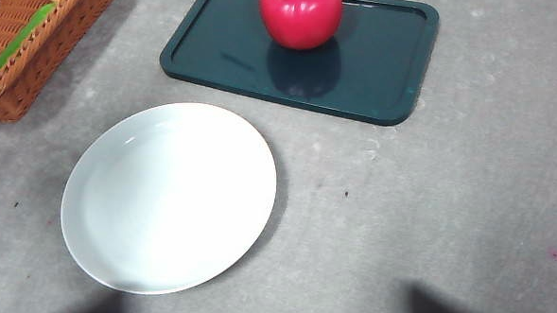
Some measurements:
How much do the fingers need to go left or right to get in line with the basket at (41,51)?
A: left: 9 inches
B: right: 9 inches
A: left: 9 inches
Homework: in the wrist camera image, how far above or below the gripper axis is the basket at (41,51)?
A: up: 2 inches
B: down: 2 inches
A: up: 2 inches
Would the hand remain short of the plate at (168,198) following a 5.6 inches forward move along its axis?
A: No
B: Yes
B: Yes
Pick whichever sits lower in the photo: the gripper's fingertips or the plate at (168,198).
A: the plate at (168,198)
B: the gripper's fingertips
B: the gripper's fingertips
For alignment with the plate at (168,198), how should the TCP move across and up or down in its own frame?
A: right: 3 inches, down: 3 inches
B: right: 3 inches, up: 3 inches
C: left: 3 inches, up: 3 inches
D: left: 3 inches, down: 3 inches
D: left: 3 inches, down: 3 inches
